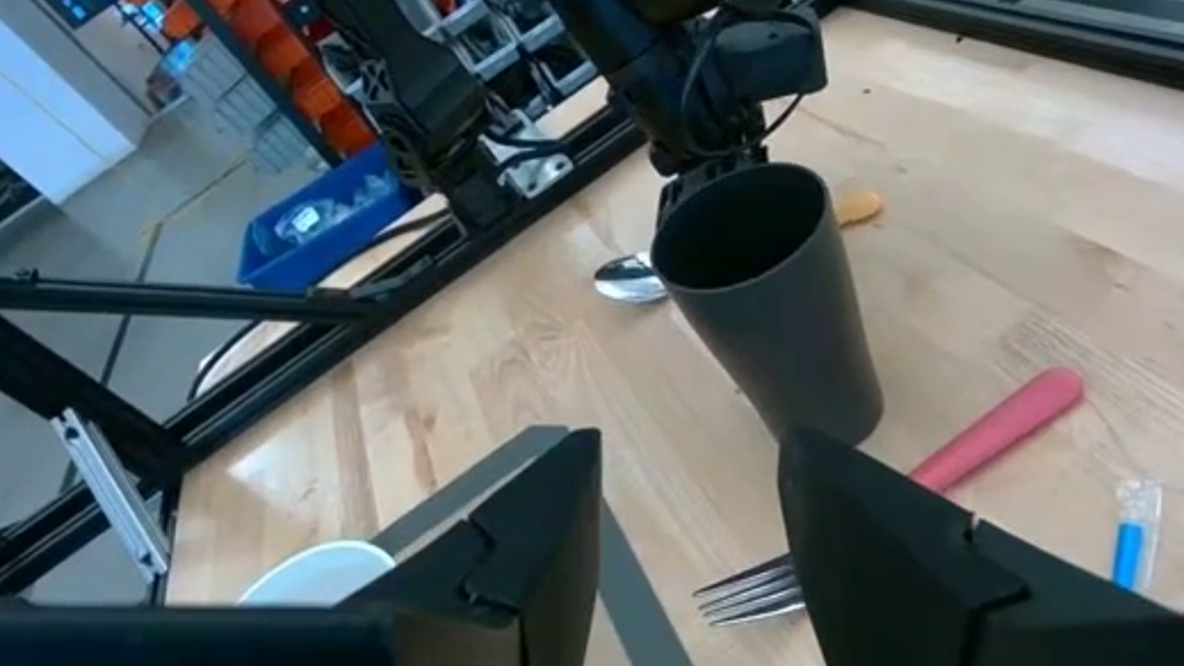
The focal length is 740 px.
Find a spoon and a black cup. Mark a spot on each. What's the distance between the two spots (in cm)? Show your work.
Spoon: at (626, 281), depth ≈ 51.0 cm
Black cup: at (742, 290), depth ≈ 28.2 cm
Offset across the image ≈ 4.5 cm
Depth offset = 51.0 - 28.2 = 22.8 cm
Straight-line distance = sqrt(offset across the image^2 + depth offset^2) = sqrt(4.5^2 + 22.8^2) = 23.2 cm
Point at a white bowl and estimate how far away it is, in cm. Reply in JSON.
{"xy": [336, 566], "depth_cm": 37.6}
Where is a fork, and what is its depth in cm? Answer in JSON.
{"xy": [753, 596], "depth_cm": 32.7}
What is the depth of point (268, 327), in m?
0.734
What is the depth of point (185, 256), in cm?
350.2
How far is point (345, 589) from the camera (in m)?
0.378
